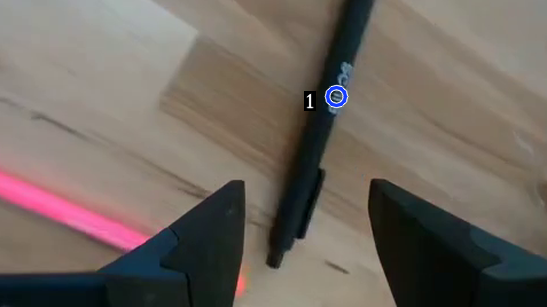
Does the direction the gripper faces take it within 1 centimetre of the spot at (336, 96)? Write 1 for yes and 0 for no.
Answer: 0
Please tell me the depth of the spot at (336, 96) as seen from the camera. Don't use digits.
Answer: Thirteen centimetres.
